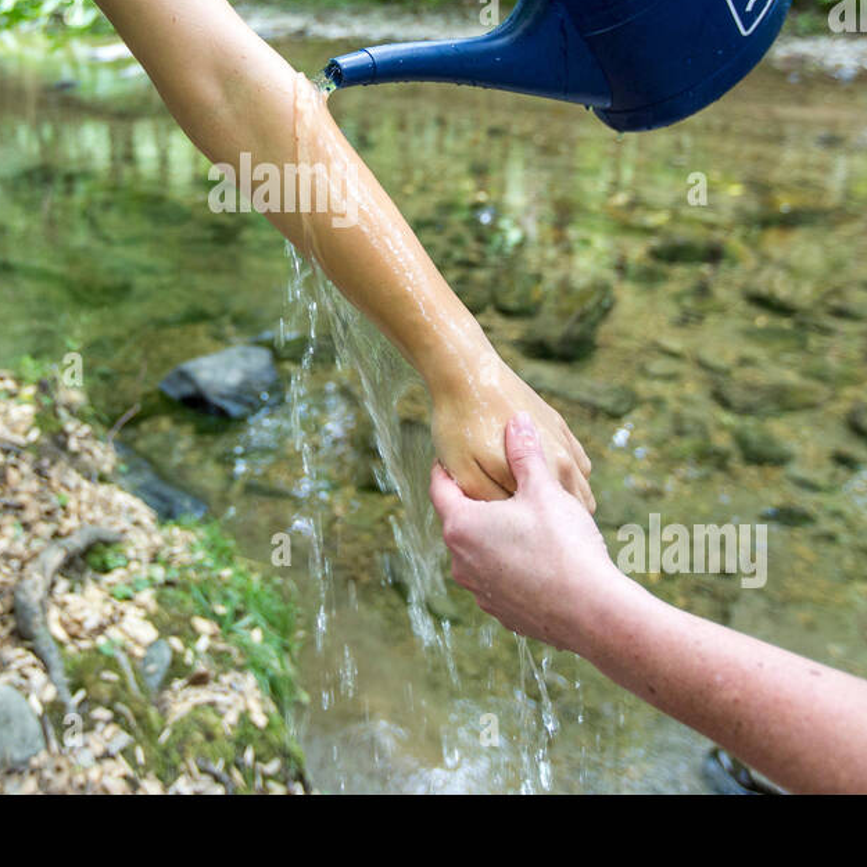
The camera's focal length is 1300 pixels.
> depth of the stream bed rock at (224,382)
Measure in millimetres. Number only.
2811
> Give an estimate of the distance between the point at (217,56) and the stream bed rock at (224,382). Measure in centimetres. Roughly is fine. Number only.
181
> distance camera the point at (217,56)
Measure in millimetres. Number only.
1058
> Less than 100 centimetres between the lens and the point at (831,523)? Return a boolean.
False
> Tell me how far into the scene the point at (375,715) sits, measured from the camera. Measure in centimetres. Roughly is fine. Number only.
200
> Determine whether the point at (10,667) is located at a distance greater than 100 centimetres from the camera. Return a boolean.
True
